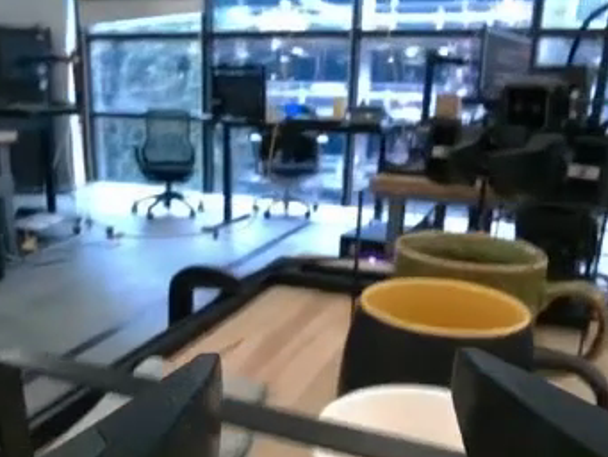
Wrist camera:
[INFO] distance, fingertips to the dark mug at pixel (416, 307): 23.9 centimetres
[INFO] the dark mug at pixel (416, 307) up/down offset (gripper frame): 7.8 centimetres down
